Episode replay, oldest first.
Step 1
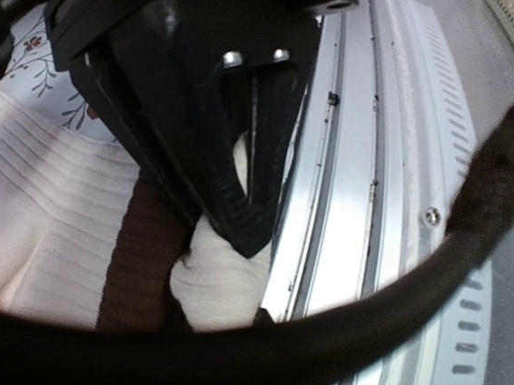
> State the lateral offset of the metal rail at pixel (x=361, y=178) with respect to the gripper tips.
2.7 inches to the right
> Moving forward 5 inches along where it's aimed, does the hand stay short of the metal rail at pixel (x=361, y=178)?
nope
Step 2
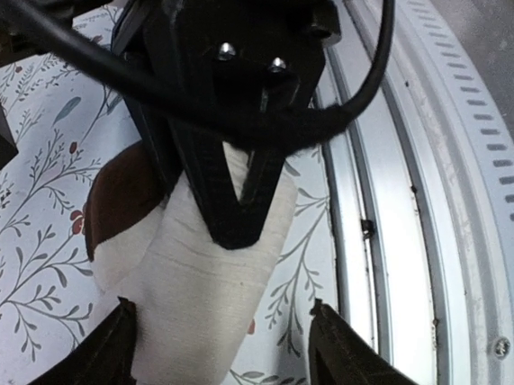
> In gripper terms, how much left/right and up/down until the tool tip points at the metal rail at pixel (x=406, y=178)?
3.5 inches to the right, then 0.9 inches up
